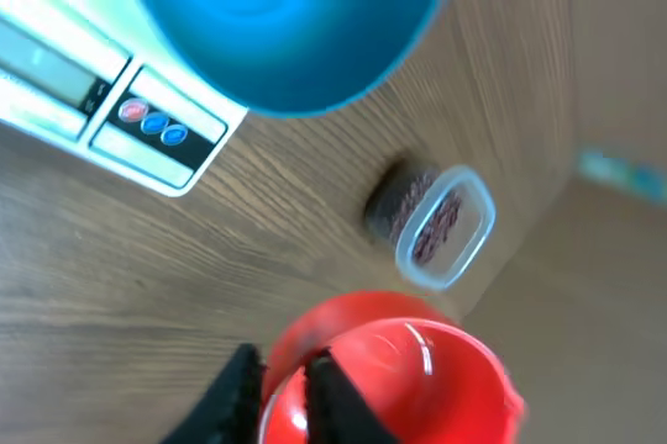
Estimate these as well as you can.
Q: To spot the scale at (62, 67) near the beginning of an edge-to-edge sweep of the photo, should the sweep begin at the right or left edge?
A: Left.
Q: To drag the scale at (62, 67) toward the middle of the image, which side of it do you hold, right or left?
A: Right.
